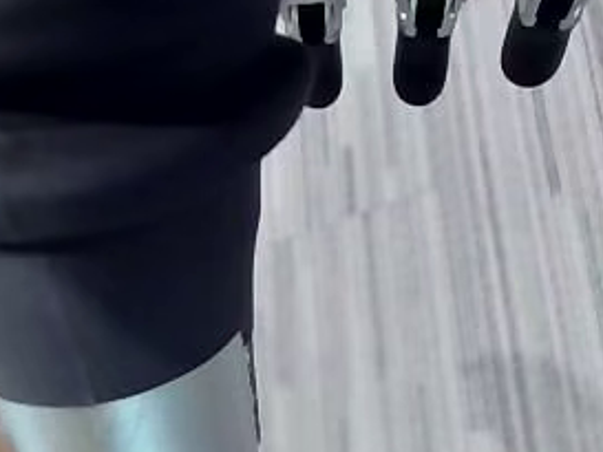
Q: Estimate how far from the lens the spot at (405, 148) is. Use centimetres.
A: 77.3 centimetres, roughly.
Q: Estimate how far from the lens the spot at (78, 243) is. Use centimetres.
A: 5.6 centimetres, roughly.
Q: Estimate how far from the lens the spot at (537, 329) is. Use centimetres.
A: 62.4 centimetres, roughly.
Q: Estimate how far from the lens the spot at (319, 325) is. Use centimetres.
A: 79.4 centimetres, roughly.
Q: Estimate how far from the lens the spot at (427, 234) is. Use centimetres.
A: 72.6 centimetres, roughly.
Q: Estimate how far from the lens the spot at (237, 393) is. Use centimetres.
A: 7.6 centimetres, roughly.
